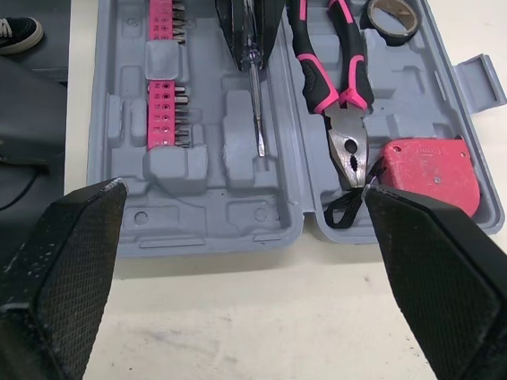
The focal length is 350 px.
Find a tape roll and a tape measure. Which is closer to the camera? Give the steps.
Tape roll: at (390, 37), depth ~ 25.6 cm
Tape measure: at (431, 174), depth ~ 21.2 cm
Depths: 21.2 < 25.6
Closer to the camera: tape measure
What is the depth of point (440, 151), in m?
0.219
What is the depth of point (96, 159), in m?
0.196
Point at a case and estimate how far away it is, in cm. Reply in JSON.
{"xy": [201, 223], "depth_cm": 20.5}
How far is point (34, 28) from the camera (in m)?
1.029
